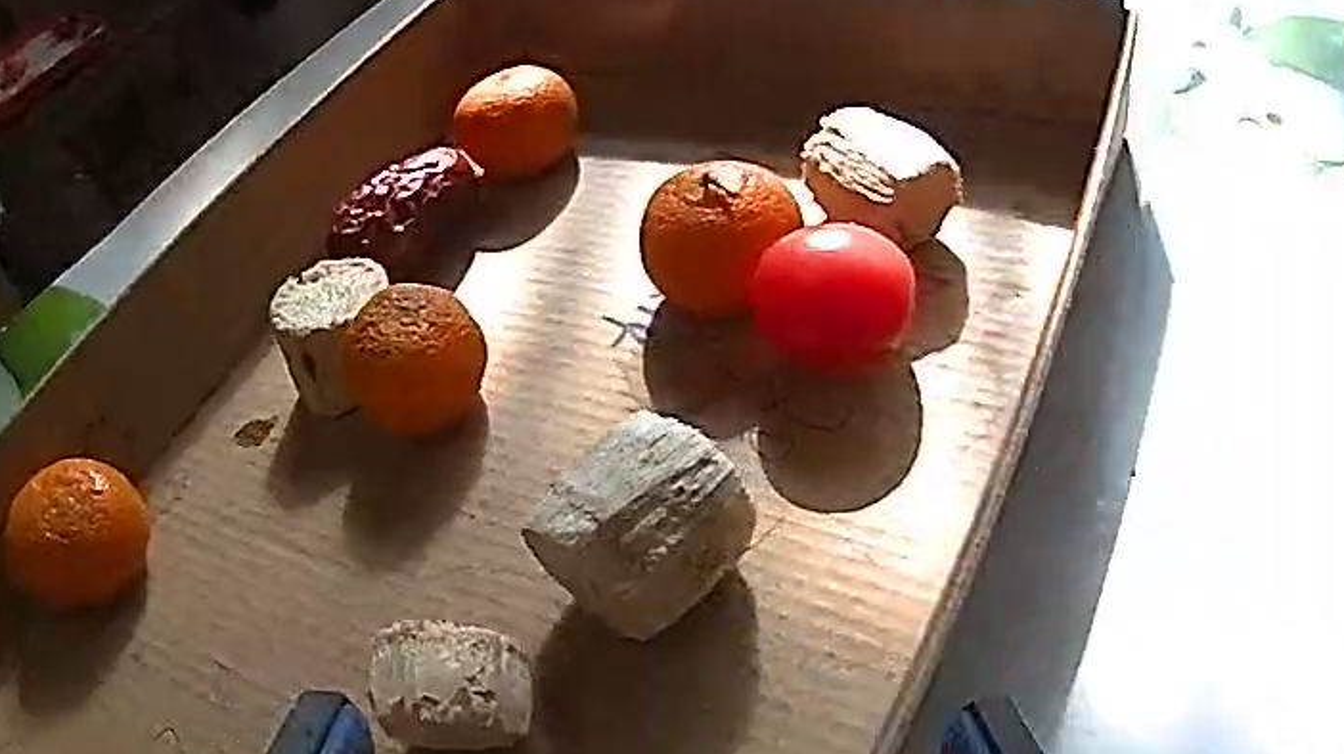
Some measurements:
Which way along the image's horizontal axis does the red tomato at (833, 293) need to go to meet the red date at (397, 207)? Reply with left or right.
left
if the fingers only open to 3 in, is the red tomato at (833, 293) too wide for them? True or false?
False
